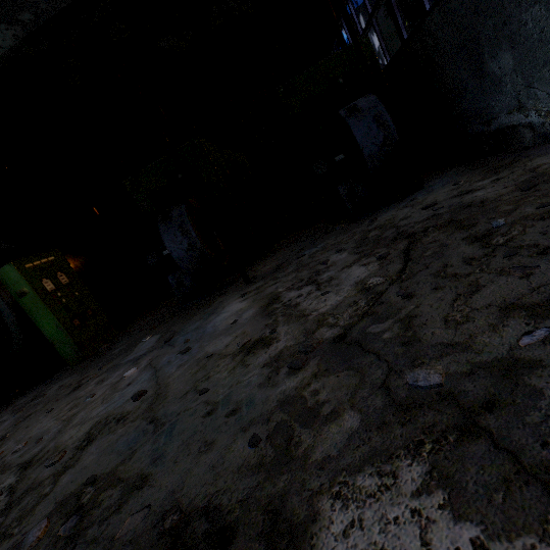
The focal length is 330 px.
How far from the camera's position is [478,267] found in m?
2.44

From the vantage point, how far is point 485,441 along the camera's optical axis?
4.08ft

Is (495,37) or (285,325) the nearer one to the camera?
(285,325)

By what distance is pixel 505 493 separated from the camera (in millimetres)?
1052

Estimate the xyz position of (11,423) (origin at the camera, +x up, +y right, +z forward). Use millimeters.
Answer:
(-2423, -4254, 5449)

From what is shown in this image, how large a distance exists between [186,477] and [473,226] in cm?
329

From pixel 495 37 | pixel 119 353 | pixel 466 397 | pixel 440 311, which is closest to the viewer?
pixel 466 397

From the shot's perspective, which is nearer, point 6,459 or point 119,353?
point 6,459

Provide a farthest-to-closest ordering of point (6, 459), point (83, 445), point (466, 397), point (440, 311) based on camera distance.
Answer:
point (6, 459) > point (83, 445) > point (440, 311) > point (466, 397)

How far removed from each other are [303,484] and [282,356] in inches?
51.0

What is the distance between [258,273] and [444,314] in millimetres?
4484

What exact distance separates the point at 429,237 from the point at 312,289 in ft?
4.70

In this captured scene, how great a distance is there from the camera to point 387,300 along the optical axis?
2.71m

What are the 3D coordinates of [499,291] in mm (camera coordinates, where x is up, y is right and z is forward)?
(-108, 1457, 2047)

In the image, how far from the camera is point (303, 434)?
1.80 m

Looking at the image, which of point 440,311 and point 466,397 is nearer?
point 466,397

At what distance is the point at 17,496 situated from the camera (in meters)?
2.93

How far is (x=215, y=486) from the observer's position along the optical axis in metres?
1.79

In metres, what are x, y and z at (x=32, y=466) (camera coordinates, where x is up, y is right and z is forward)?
(-1.94, -2.45, 3.38)

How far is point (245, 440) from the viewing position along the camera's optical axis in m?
2.01

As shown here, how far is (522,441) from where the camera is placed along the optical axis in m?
1.17

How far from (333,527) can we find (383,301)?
1.80 m

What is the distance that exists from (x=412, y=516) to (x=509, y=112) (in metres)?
6.01
